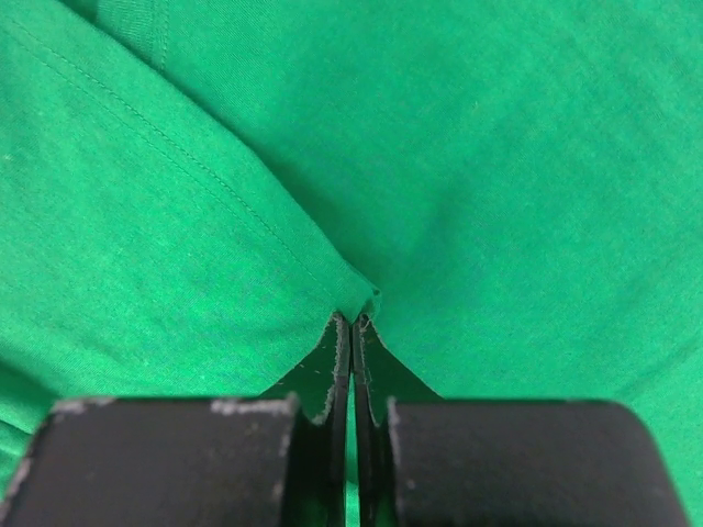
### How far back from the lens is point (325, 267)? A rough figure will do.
15 centimeters.

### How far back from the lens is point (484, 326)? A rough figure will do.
16 centimeters.

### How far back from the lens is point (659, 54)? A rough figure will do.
14 centimeters.

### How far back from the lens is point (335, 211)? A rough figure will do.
15 centimeters.

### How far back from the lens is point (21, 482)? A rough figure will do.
3 centimeters.

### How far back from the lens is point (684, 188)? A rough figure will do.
15 centimeters.

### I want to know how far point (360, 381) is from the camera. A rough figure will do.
That's 9 centimeters.

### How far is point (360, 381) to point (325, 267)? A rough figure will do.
Looks like 7 centimeters.

